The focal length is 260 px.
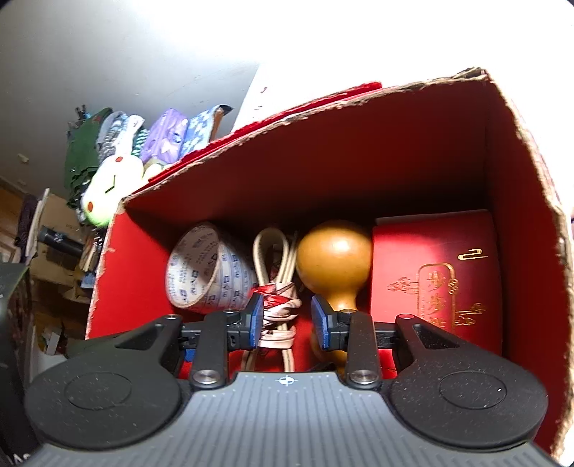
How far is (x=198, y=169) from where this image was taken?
164 millimetres

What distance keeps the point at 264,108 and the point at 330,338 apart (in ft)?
1.237

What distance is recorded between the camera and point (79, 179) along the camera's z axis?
49.3cm

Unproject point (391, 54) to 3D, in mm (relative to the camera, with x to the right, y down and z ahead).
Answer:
(144, -247, 289)

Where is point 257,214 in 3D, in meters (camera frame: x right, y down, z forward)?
(-0.025, -0.015, 0.216)

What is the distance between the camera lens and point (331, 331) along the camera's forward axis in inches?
3.74

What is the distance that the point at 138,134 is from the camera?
601 millimetres

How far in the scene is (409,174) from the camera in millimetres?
143

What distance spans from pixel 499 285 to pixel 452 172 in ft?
0.232

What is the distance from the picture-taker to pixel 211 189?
7.38 inches

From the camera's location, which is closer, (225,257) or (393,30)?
(225,257)

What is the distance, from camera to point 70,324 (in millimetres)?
1647

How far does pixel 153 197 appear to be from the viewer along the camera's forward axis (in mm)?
201

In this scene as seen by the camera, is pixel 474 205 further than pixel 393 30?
No

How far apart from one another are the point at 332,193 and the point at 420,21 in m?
0.377

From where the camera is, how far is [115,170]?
379 millimetres

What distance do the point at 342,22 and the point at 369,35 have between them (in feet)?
0.279

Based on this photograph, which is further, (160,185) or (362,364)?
(160,185)

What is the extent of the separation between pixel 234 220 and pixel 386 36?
361 millimetres

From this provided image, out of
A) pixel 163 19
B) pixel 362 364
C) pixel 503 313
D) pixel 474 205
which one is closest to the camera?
pixel 362 364

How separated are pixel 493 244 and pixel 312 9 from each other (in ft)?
1.575

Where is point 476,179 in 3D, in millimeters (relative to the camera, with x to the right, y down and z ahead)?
(115, -33, 132)

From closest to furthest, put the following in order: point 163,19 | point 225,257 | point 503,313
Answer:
point 503,313
point 225,257
point 163,19
